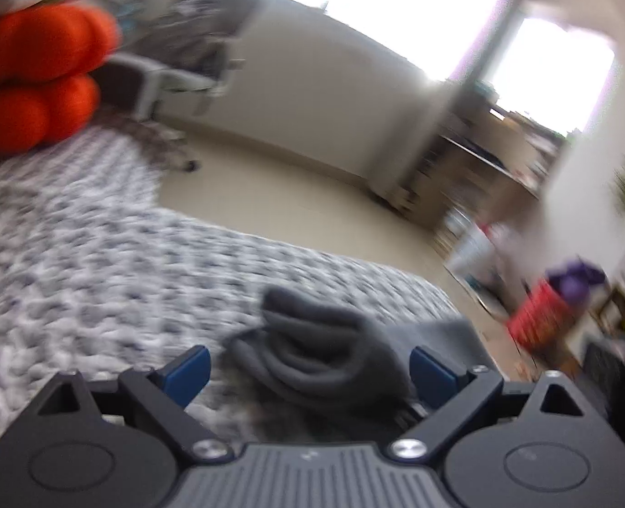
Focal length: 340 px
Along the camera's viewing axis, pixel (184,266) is 308 mm out.
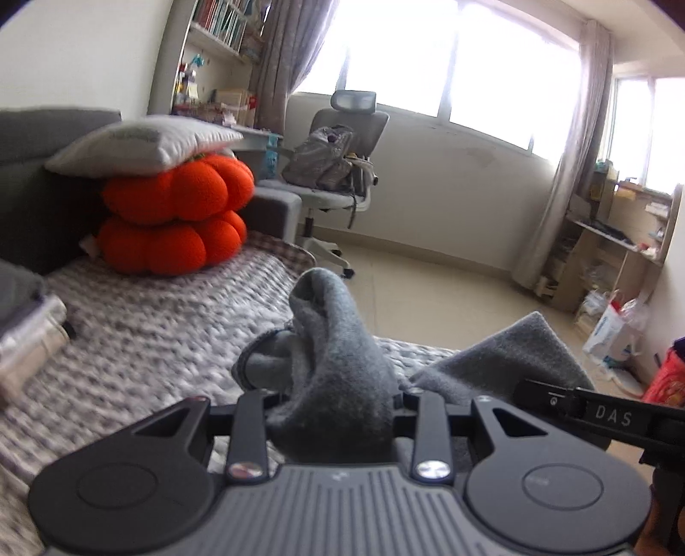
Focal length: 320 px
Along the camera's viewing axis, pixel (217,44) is 1248 mm out.
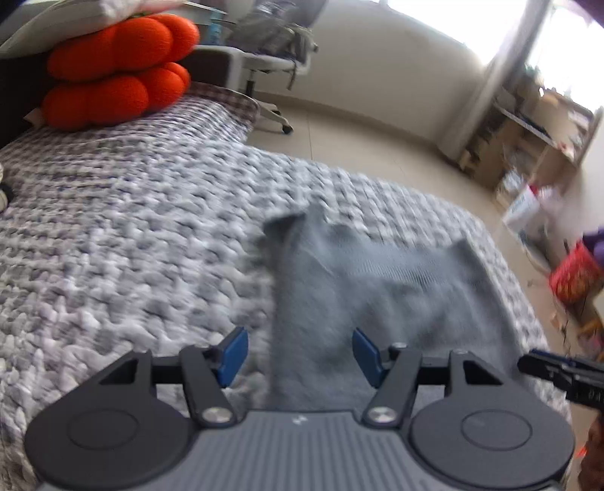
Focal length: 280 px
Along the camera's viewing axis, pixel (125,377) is 75 mm out.
